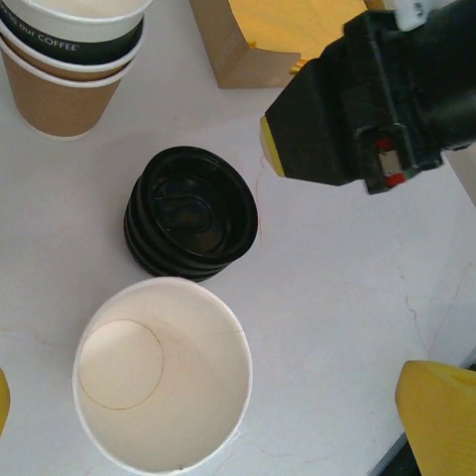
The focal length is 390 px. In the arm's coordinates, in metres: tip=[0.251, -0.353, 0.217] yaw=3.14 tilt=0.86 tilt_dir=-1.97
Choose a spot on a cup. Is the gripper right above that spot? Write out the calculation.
Cup: at (162, 366)
Where the gripper would land: (82, 374)
Gap right in the picture ≈ 0.057 m
Gap up in the picture ≈ 0.005 m
Picture right, in the arm's axes = (cos(yaw), sin(yaw)) = (cos(3.14), sin(3.14)) = (-1.000, 0.002)
Picture up, in the arm's axes = (-sin(yaw), cos(yaw)) = (-0.002, -1.000)
Move = gap right * picture right + gap up * picture up = 0.057 * (-1.000, 0.002) + 0.005 * (-0.002, -1.000) = (-0.057, -0.005) m
Target = tip + move = (0.251, -0.353) + (-0.057, -0.005) = (0.194, -0.358) m
Length of the move = sqrt((-0.057)^2 + (-0.005)^2) = 0.057 m
Lined up (within 0.02 m)? 0.057 >= 0.02, so no
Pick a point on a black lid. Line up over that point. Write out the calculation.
Black lid: at (190, 220)
Where the gripper would land: (82, 374)
Gap right in the picture ≈ 0.067 m
Gap up in the picture ≈ 0.110 m
Picture right, in the arm's axes = (cos(yaw), sin(yaw)) = (cos(3.14), sin(3.14)) = (-1.000, 0.002)
Picture up, in the arm's axes = (-sin(yaw), cos(yaw)) = (-0.002, -1.000)
Move = gap right * picture right + gap up * picture up = 0.067 * (-1.000, 0.002) + 0.110 * (-0.002, -1.000) = (-0.067, -0.110) m
Target = tip + move = (0.251, -0.353) + (-0.067, -0.110) = (0.184, -0.463) m
Length of the move = sqrt((-0.067)^2 + (-0.110)^2) = 0.129 m
Lined up already (within 0.02 m)? 0.129 >= 0.02, so no
